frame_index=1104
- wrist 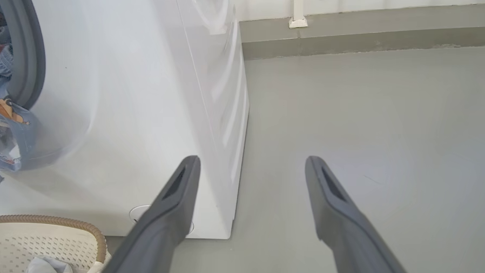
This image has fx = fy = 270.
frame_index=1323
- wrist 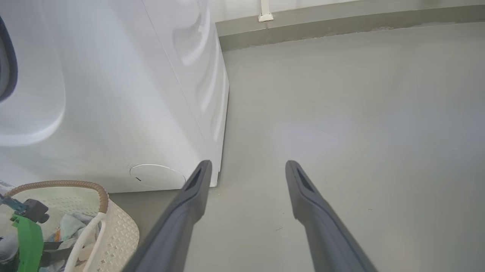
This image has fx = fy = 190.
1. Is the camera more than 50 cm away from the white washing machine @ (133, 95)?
no
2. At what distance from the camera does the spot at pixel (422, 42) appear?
I'd estimate 69.2 cm.
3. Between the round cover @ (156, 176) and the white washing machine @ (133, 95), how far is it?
Around 19.9 cm, point to point.
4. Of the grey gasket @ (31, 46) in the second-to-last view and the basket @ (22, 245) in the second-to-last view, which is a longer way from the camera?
The farther one is the basket.
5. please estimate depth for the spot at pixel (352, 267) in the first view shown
6.6 cm from the camera.
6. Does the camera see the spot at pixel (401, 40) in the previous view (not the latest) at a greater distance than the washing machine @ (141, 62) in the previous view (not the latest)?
yes
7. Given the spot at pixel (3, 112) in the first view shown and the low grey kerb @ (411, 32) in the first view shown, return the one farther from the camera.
The farther one is the low grey kerb @ (411, 32) in the first view shown.
